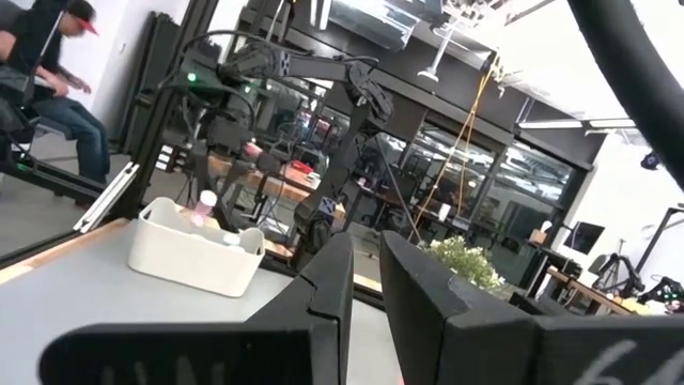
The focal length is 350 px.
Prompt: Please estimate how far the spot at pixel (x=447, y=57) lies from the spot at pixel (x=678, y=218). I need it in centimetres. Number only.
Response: 280.5

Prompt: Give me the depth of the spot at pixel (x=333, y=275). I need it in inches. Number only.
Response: 3.0

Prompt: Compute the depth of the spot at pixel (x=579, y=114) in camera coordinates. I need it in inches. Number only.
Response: 173.9

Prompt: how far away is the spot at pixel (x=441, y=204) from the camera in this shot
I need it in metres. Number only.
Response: 4.060

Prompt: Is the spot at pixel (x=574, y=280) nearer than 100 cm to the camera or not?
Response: No

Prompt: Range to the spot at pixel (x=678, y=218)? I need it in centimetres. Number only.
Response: 306.6

